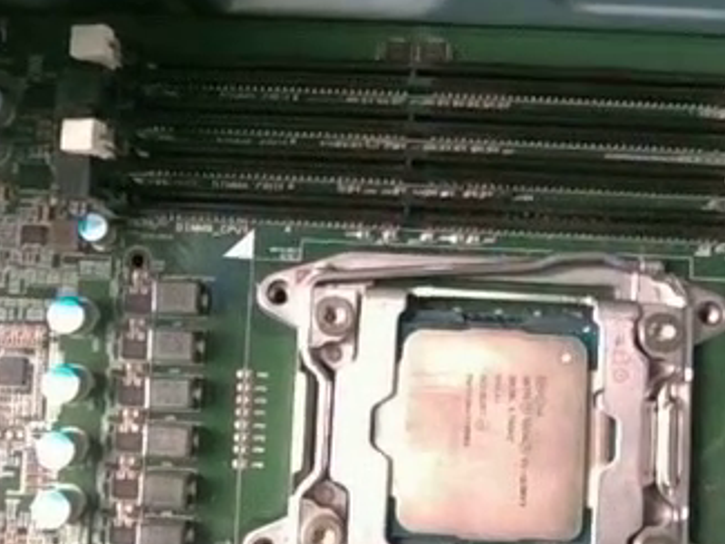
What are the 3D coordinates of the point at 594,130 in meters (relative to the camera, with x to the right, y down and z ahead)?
(0.051, -0.031, 0.196)

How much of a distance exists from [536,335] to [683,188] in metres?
0.047

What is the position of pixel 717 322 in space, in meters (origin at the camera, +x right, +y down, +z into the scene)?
(0.077, 0.011, 0.193)

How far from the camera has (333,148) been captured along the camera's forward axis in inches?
7.75

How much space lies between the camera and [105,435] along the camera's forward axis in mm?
191

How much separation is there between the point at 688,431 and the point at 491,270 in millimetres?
53

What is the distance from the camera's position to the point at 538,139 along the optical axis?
198 millimetres

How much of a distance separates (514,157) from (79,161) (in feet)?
0.304

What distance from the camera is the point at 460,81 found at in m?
0.197

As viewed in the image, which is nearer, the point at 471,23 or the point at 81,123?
the point at 81,123

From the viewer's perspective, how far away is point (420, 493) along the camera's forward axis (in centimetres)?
18.2

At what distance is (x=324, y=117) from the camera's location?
197 mm

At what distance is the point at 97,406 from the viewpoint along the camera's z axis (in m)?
0.192

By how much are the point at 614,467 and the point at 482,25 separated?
102 mm

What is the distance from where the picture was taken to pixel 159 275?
0.196 m

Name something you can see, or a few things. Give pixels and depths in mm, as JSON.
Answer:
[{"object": "cpu", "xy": [500, 426], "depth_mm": 183}, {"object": "metal-framed socket", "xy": [306, 455], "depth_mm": 187}]
